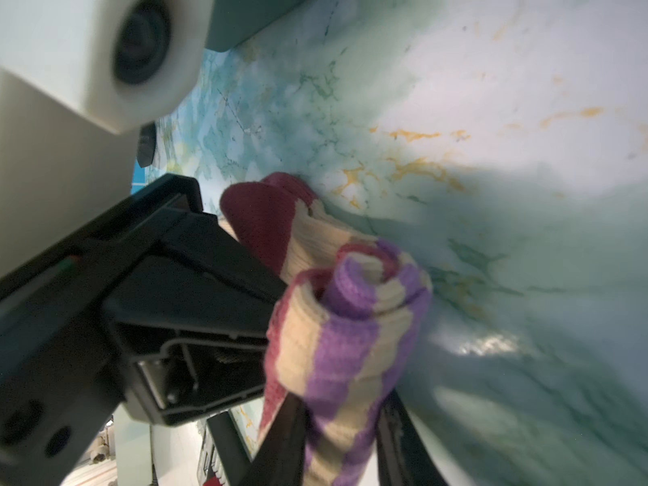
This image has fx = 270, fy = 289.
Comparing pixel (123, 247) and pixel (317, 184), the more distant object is pixel (317, 184).
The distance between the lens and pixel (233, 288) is 9 centimetres.
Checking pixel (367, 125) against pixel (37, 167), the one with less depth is pixel (37, 167).
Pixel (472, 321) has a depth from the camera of 8 centimetres.
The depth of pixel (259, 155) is 17 centimetres.
